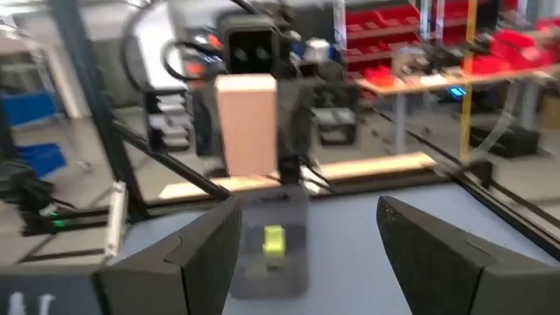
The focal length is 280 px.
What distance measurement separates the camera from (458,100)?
3565mm

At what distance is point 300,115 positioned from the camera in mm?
217

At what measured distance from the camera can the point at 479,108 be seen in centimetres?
329.9

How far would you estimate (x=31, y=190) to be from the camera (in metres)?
0.614

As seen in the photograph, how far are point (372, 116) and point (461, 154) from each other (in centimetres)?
134.2

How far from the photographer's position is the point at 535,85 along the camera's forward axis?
2.465 metres

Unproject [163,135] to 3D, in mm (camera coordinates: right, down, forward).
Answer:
(-102, -20, 243)

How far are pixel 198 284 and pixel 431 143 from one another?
3.180 m

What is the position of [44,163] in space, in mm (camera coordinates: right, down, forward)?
(-2307, 45, 2724)

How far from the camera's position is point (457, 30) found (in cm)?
347.6

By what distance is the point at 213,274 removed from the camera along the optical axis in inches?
2.94

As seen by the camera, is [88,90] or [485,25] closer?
[88,90]

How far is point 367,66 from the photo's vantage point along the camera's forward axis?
12.010 feet

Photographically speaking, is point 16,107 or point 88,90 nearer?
point 88,90

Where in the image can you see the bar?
(247, 123)

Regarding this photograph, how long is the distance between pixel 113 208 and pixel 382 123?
337.3 centimetres

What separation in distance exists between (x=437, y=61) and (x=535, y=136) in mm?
1122

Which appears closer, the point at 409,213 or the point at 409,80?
the point at 409,213
